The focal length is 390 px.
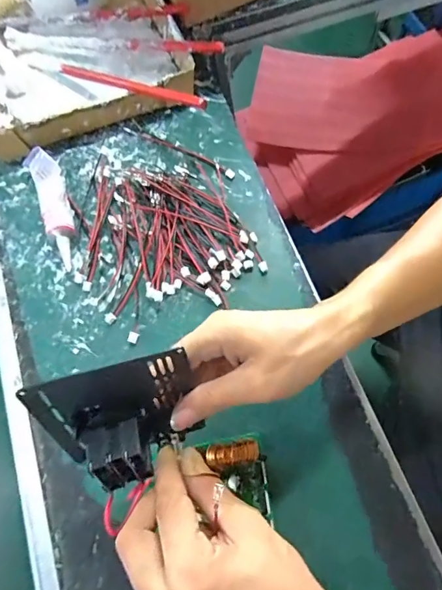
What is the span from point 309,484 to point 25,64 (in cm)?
55.8

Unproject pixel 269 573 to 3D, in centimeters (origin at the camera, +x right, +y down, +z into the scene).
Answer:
(2.8, 14.9, 21.1)

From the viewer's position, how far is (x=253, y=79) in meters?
0.993

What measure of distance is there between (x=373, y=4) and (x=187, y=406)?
0.631 meters

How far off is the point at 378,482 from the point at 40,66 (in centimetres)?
57.9

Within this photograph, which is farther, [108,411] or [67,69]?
[67,69]

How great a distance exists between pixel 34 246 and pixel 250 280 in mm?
218

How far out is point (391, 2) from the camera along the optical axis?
0.550 meters

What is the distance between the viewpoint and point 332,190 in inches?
35.75

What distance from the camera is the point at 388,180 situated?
34.23 inches

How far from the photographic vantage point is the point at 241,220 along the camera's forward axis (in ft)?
1.300

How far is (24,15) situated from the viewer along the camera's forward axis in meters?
0.539

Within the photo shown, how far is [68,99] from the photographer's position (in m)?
0.482

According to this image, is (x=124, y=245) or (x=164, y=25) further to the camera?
(x=164, y=25)

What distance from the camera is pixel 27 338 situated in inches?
15.18

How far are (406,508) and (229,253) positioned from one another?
26.4 centimetres

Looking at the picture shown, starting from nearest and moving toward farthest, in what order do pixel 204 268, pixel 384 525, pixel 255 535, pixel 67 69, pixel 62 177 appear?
1. pixel 255 535
2. pixel 384 525
3. pixel 204 268
4. pixel 62 177
5. pixel 67 69

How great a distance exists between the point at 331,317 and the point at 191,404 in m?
0.107

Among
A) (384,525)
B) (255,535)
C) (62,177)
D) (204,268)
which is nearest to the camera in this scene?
(255,535)

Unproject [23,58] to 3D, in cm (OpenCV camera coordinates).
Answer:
(-23.0, -28.5, 50.5)

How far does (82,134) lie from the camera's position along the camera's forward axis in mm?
463

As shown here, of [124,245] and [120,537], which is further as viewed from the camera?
[124,245]

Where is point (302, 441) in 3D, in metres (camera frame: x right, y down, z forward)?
(0.070, 0.121, 0.320)
